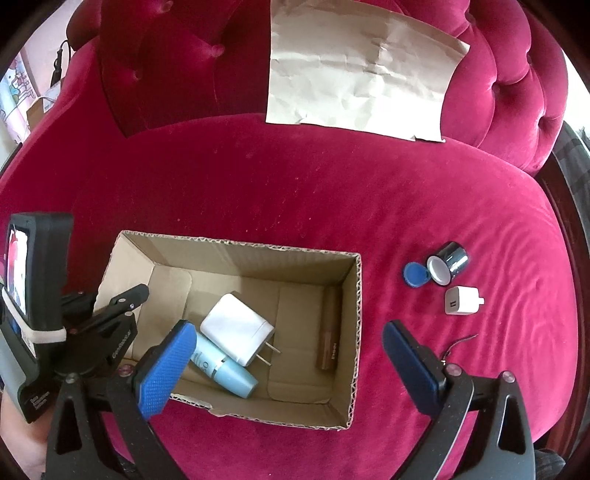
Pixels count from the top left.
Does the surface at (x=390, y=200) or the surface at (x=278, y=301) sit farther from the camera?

the surface at (x=390, y=200)

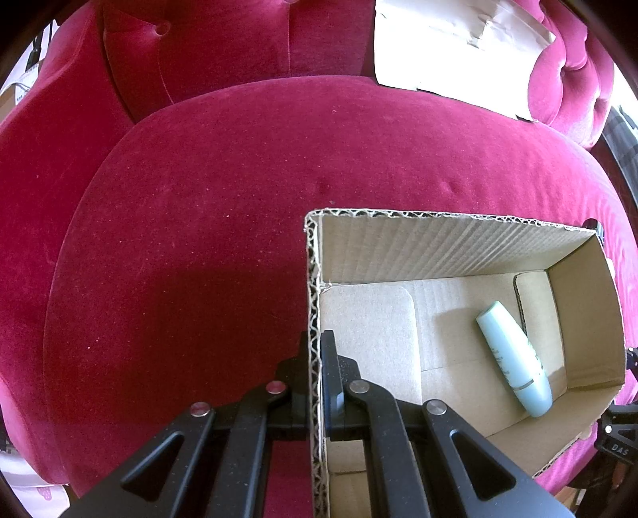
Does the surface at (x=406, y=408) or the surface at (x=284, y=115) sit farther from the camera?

the surface at (x=284, y=115)

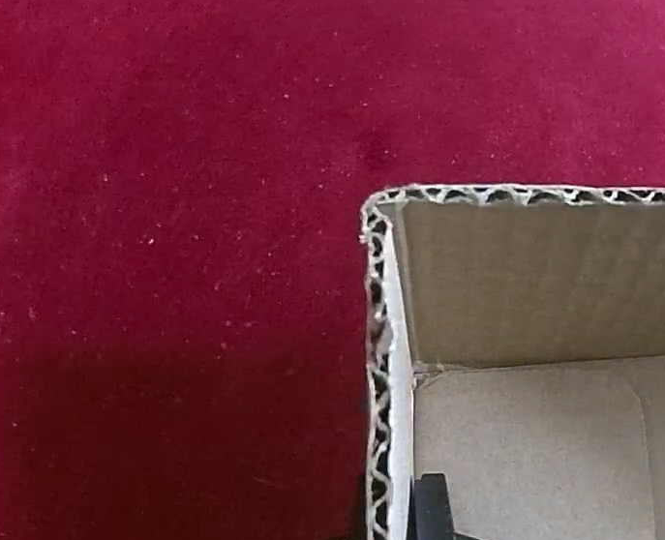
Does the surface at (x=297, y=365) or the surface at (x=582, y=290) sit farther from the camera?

the surface at (x=297, y=365)

